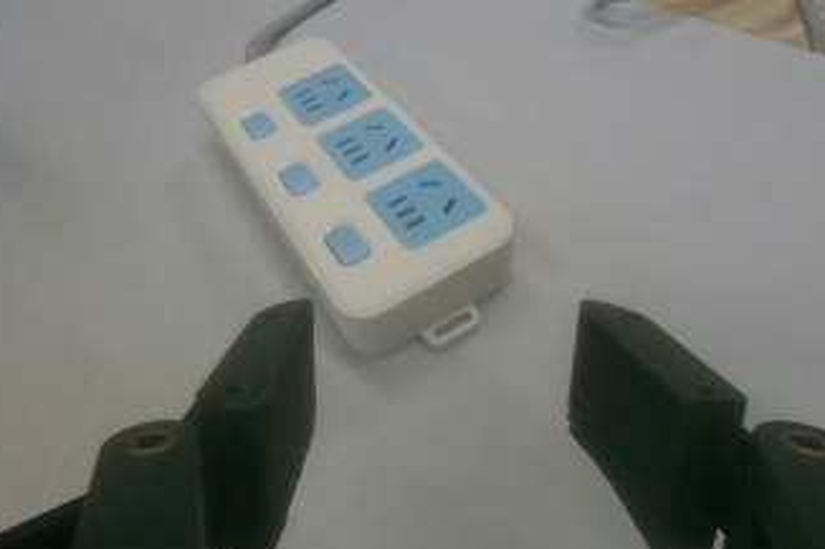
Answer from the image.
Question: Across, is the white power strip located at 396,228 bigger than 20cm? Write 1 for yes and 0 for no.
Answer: 0

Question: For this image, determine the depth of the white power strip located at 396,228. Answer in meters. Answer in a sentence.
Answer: Relative to the camera, the white power strip located at 396,228 sits at a depth of 0.20m.

